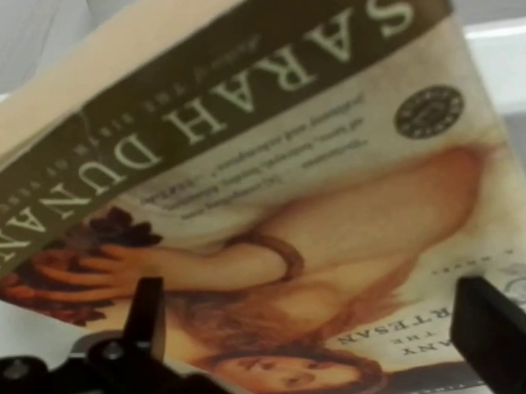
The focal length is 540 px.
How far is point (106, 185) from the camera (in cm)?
12.4
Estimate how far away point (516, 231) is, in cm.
13.6
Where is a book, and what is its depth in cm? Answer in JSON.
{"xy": [255, 155], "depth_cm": 11.6}
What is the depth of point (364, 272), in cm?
15.3
